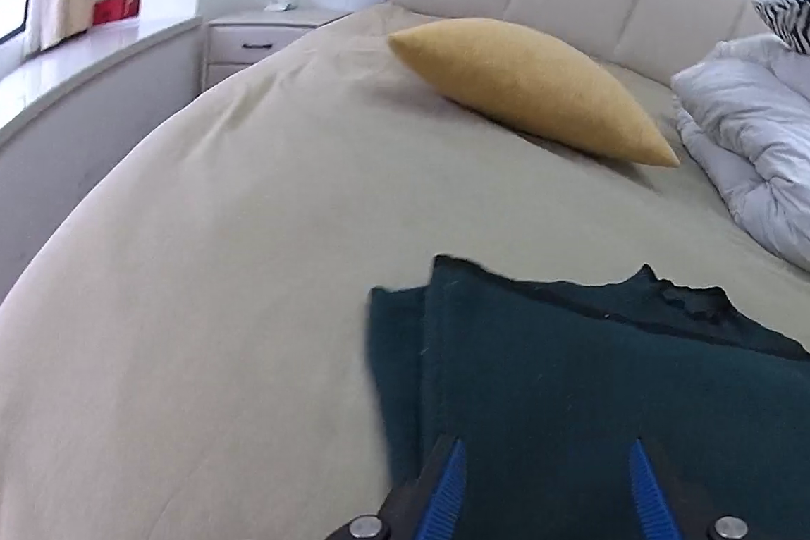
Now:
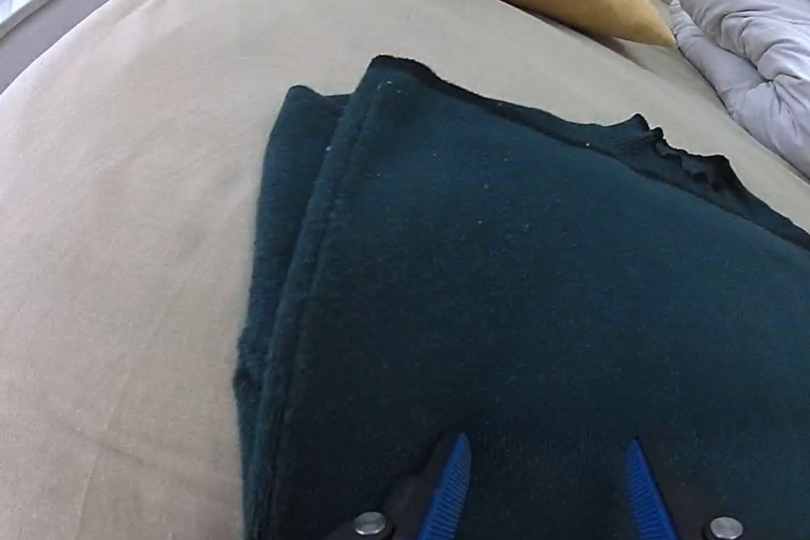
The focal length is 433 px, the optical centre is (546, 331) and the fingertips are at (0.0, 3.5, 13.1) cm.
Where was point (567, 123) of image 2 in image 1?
[589, 288]
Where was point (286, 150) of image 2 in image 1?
[386, 353]
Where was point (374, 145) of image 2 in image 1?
[455, 349]
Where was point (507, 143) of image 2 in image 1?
[547, 325]
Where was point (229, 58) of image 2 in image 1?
[305, 237]
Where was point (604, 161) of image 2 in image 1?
[621, 328]
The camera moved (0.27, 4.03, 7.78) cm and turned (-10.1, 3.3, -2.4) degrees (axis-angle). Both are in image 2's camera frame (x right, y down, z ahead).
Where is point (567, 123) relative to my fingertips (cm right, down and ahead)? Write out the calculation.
Same point in image 1: (589, 288)
Lens distortion: too large to triangulate
Depth ≈ 24.8 cm
Right of the camera ≈ 1.3 cm
Down from the camera ≈ -13.0 cm
Offset = (right, down, depth) − fingertips = (1.3, -13.0, 24.8) − (0.0, 3.5, 13.1) = (1.3, -16.5, 11.7) cm
Between the fingers? no
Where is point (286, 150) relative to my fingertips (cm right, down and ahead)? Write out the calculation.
Same point in image 1: (386, 353)
Lens distortion: too large to triangulate
Depth ≈ 13.6 cm
Right of the camera ≈ -10.2 cm
Down from the camera ≈ -7.1 cm
Offset = (right, down, depth) − fingertips = (-10.2, -7.1, 13.6) − (0.0, 3.5, 13.1) = (-10.2, -10.6, 0.5) cm
Between the fingers? no
